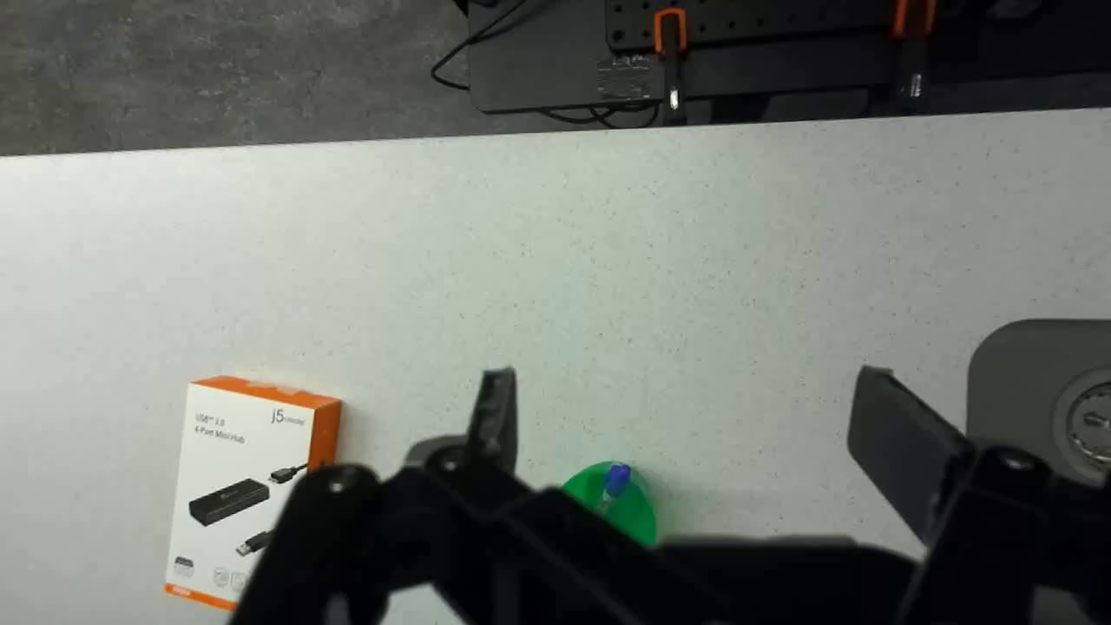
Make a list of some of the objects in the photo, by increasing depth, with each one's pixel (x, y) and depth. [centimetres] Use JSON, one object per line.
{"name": "blue marker", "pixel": [617, 477], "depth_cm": 46.4}
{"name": "white orange box", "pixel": [246, 444], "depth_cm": 55.9}

